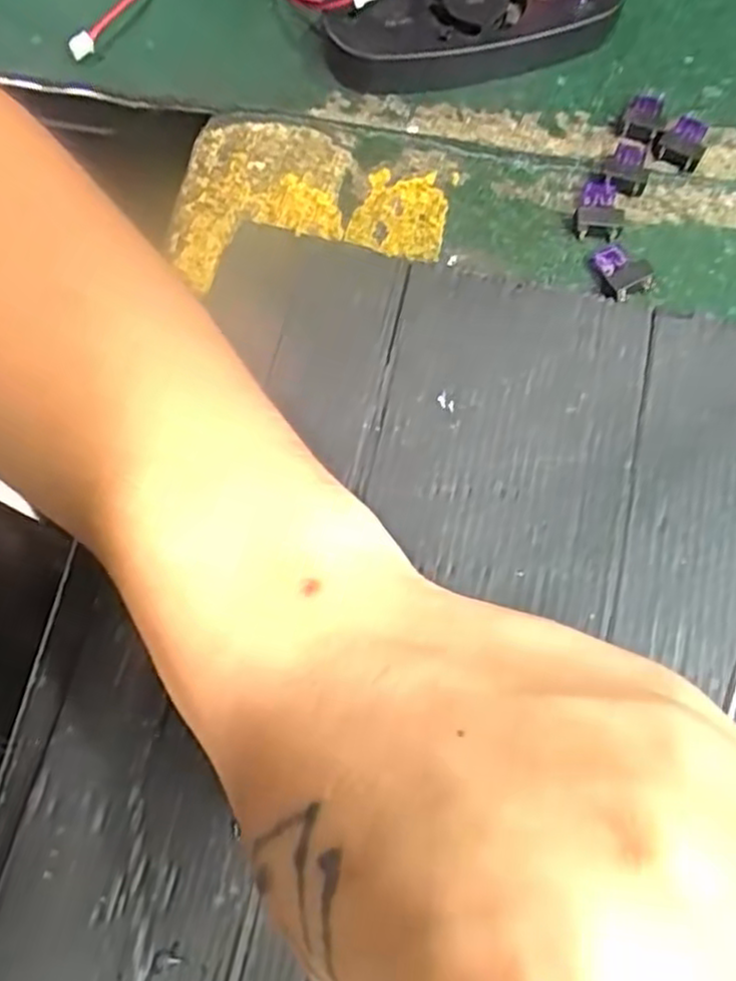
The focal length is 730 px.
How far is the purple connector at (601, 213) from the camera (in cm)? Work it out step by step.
Opposite edges: (598, 178), (598, 237)
Physical span: about 2.1 cm
Span in the image = 237 - 178 = 59 px
Depth = focal length * physical span / span in the image = 730 * 2.1 / 59 = 26.0 cm
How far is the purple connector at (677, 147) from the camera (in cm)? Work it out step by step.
Opposite edges: (693, 117), (670, 164)
Physical span: about 1.9 cm
Span in the image = sqrt((693 - 670)^2 + (164 - 117)^2) = 52 px
Depth = focal length * physical span / span in the image = 730 * 1.9 / 52 = 26.7 cm
